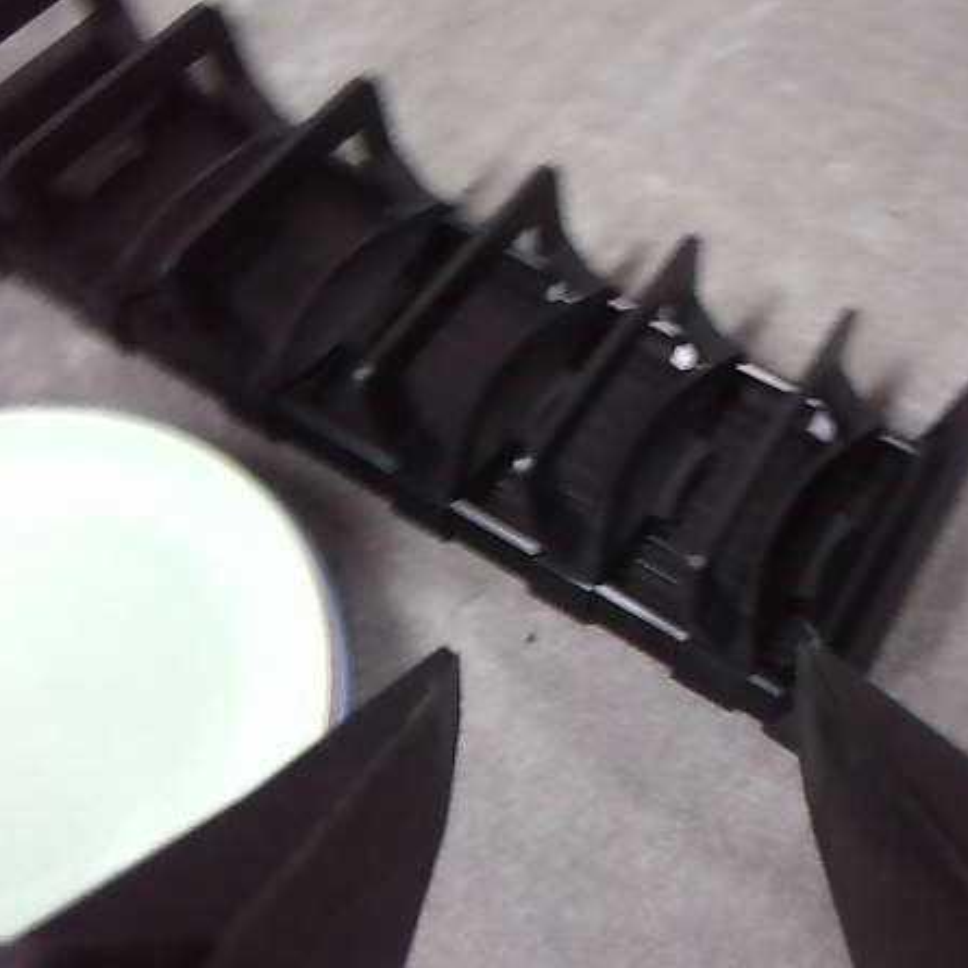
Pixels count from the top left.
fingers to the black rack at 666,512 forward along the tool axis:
203mm.
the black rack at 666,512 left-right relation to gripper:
Right.
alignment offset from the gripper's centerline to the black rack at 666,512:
Right by 14mm, down by 73mm.
